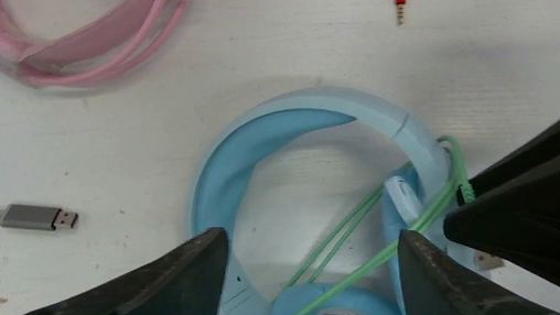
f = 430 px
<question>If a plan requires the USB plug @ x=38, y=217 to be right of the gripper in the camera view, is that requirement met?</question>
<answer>no</answer>
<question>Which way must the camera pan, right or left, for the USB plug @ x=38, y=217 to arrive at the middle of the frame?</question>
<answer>left</answer>
